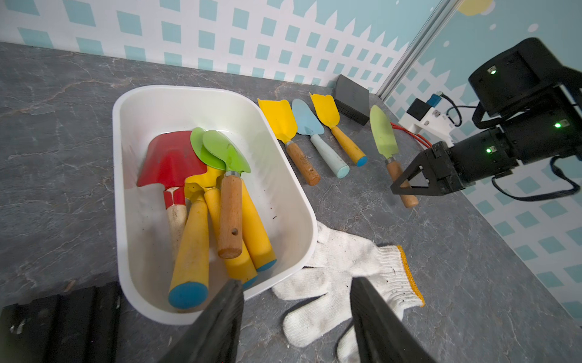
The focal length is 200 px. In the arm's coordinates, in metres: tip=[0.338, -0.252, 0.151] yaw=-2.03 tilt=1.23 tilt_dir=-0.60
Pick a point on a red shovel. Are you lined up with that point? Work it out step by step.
Red shovel: at (171, 160)
Where the gripper would land if it went straight down: (241, 331)
Error right in the picture ≈ -0.109 m
Error up in the picture ≈ 0.140 m
Picture right, in the arm's axes = (cos(yaw), sin(yaw)) = (cos(-2.03), sin(-2.03)) = (-0.443, -0.896)
Picture up, in the arm's axes = (-sin(yaw), cos(yaw)) = (0.896, -0.443)
Move = error right · picture right + error up · picture up = -0.109 · (-0.443, -0.896) + 0.140 · (0.896, -0.443) = (0.174, 0.036) m
New position = tip + move = (0.338, -0.252) + (0.174, 0.036) = (0.512, -0.216) m
Distance to move = √(0.174² + 0.036²) = 0.178 m
Lined up (within 0.02 m)? 0.178 ≥ 0.02, so no
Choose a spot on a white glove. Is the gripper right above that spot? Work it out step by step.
White glove: at (347, 263)
Where the gripper would land if it went straight down: (241, 331)
Error right in the picture ≈ 0.125 m
Error up in the picture ≈ 0.073 m
Picture right, in the arm's axes = (cos(yaw), sin(yaw)) = (cos(-2.03), sin(-2.03)) = (-0.443, -0.896)
Picture up, in the arm's axes = (-sin(yaw), cos(yaw)) = (0.896, -0.443)
Move = error right · picture right + error up · picture up = 0.125 · (-0.443, -0.896) + 0.073 · (0.896, -0.443) = (0.010, -0.144) m
New position = tip + move = (0.338, -0.252) + (0.010, -0.144) = (0.348, -0.396) m
Distance to move = √(0.010² + (-0.144)²) = 0.144 m
Lined up (within 0.02 m)? 0.144 ≥ 0.02, so no
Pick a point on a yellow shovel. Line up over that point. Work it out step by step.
Yellow shovel: at (325, 108)
Where the gripper would land if it went straight down: (241, 331)
Error right in the picture ≈ 0.122 m
Error up in the picture ≈ 0.397 m
Picture right, in the arm's axes = (cos(yaw), sin(yaw)) = (cos(-2.03), sin(-2.03)) = (-0.443, -0.896)
Picture up, in the arm's axes = (-sin(yaw), cos(yaw)) = (0.896, -0.443)
Move = error right · picture right + error up · picture up = 0.122 · (-0.443, -0.896) + 0.397 · (0.896, -0.443) = (0.302, -0.285) m
New position = tip + move = (0.338, -0.252) + (0.302, -0.285) = (0.640, -0.537) m
Distance to move = √(0.302² + (-0.285)²) = 0.415 m
Lined up before the move (within 0.02 m)? 0.415 ≥ 0.02, so no
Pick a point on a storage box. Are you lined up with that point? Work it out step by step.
Storage box: at (117, 157)
Where the gripper would land if it went straight down: (241, 331)
Error right in the picture ≈ -0.136 m
Error up in the picture ≈ 0.102 m
Picture right, in the arm's axes = (cos(yaw), sin(yaw)) = (cos(-2.03), sin(-2.03)) = (-0.443, -0.896)
Picture up, in the arm's axes = (-sin(yaw), cos(yaw)) = (0.896, -0.443)
Move = error right · picture right + error up · picture up = -0.136 · (-0.443, -0.896) + 0.102 · (0.896, -0.443) = (0.152, 0.077) m
New position = tip + move = (0.338, -0.252) + (0.152, 0.077) = (0.490, -0.175) m
Distance to move = √(0.152² + 0.077²) = 0.170 m
Lined up (within 0.02 m)? 0.170 ≥ 0.02, so no
